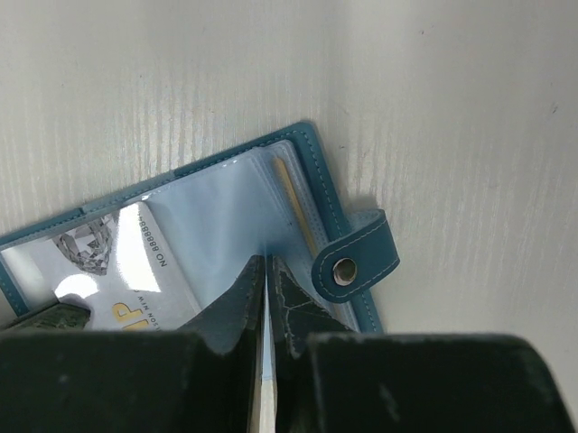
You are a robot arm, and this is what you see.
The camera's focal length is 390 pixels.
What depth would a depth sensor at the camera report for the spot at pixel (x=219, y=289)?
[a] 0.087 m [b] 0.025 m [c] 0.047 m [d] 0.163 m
d
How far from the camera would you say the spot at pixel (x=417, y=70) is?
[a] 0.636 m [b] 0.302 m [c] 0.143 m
c
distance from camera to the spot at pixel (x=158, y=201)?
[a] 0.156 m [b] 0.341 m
a
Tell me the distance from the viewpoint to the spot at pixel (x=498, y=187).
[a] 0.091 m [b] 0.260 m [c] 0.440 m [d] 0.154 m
d
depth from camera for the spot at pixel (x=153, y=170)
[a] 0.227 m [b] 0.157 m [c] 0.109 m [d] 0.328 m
b
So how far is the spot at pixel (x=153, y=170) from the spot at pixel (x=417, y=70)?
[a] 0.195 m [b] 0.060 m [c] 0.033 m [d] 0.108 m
d
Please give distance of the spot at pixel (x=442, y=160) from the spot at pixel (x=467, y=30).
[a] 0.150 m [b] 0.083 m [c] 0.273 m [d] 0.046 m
d
